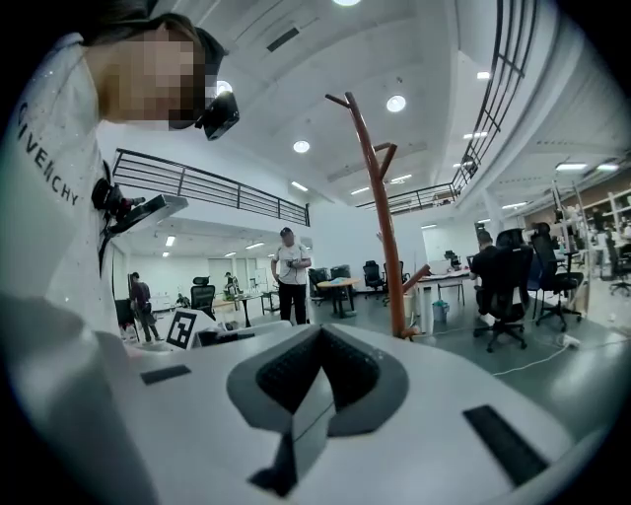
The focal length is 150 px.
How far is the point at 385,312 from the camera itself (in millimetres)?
2988

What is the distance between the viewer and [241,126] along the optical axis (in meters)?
3.66

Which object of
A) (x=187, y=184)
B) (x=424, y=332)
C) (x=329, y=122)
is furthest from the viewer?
(x=329, y=122)

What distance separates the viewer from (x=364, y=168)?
613.7 centimetres

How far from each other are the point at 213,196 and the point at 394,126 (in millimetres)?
6063

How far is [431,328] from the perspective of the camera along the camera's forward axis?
1.84 metres

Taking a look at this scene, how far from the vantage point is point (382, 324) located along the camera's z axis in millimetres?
2401

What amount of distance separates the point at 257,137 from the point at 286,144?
1.03 metres

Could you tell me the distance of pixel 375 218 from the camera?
465.5cm

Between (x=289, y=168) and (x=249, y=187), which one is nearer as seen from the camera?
(x=249, y=187)

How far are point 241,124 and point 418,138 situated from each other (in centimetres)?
623.7

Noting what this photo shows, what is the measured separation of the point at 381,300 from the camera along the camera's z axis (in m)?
3.85

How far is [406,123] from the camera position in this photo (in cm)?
367.3

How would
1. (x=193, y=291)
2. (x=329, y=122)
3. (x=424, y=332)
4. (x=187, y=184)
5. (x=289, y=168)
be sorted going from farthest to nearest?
(x=289, y=168), (x=329, y=122), (x=187, y=184), (x=193, y=291), (x=424, y=332)

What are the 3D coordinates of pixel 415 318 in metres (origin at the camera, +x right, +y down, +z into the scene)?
(1.702, 1.197, 2.258)

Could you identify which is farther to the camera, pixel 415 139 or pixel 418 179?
pixel 418 179

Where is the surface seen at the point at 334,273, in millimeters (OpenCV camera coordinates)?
(449, 691, 4462)

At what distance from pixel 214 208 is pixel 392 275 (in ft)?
14.24

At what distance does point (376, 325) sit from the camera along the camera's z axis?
2430mm

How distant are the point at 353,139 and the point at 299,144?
79.63 inches

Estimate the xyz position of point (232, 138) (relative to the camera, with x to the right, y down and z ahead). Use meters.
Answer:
(-2.945, -3.775, 3.871)

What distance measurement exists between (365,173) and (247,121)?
17.224ft

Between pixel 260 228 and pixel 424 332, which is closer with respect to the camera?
pixel 424 332
